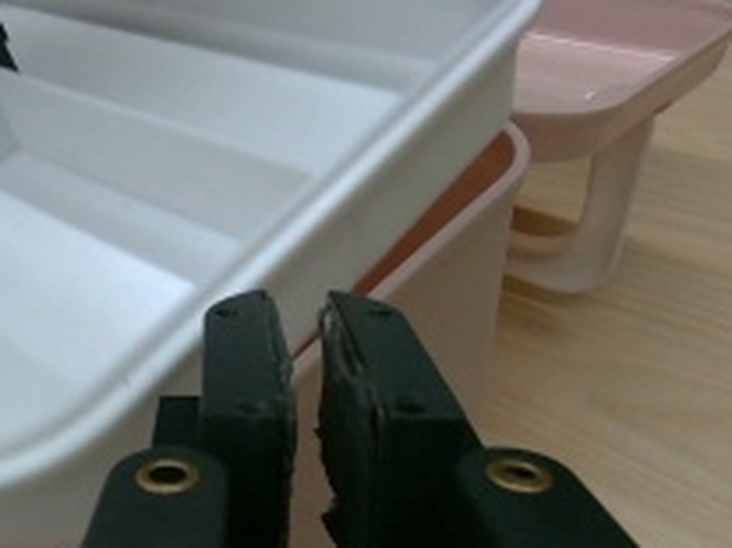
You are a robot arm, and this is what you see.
I'd like the distance from the camera to the point at [259, 525]. Use millimetres. Format: JSON
=> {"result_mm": 76}
Say the depth of the point at [602, 411]. Use millimetres. Format: JSON
=> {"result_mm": 282}
Let me know the depth of the point at [726, 86]. Use millimetres. Format: JSON
=> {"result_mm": 449}
Judging by depth only, is the point at [383, 337] nearer to the viewer than the point at [581, 288]? Format: JSON
=> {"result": true}
Does the camera see the point at [419, 546] at a greater distance than the point at [620, 411]? Format: JSON
=> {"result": false}
Next, the distance between the point at [383, 337] and the point at [726, 86]. Use millimetres. Format: JSON
=> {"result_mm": 417}
